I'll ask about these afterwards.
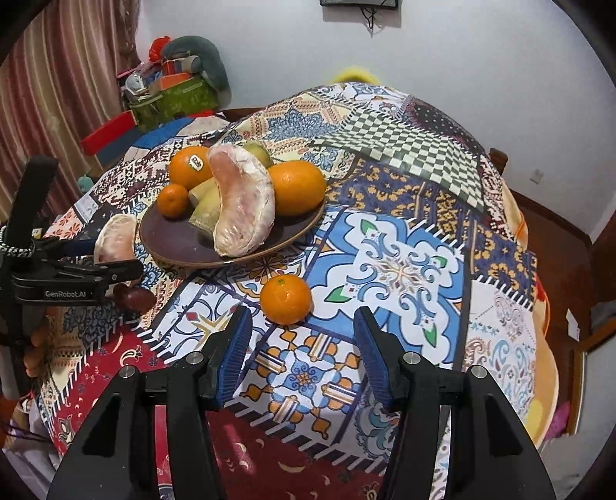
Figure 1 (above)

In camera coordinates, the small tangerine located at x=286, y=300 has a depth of 14.2 cm.
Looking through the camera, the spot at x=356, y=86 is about 43.3 cm away.
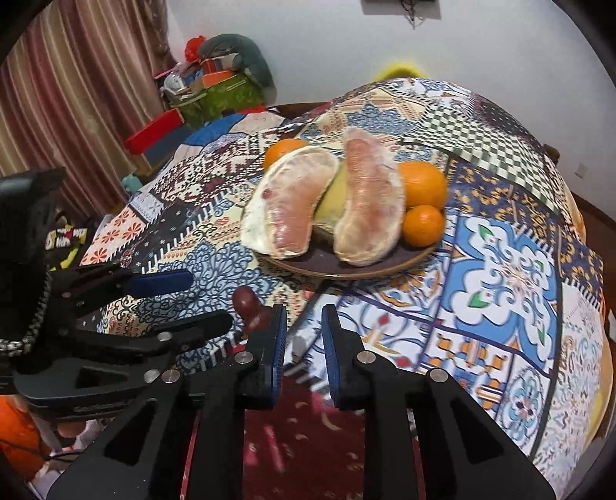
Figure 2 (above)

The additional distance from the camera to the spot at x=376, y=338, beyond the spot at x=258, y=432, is 3.2 cm.
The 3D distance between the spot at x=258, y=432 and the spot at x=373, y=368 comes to 9.0 cm.
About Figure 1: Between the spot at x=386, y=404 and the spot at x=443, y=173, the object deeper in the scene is the spot at x=443, y=173.
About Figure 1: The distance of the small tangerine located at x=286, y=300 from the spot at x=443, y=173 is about 29.8 cm.
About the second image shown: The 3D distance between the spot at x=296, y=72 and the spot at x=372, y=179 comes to 153.3 cm.
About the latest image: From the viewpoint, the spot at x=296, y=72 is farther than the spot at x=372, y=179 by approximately 104.4 cm.
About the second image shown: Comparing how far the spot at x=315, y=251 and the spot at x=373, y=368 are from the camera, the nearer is the spot at x=373, y=368.
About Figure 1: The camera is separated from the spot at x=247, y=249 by 16.8 cm.
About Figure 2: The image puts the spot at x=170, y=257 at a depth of 22.7 cm.
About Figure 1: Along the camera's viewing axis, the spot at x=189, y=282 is 18.0 cm out.
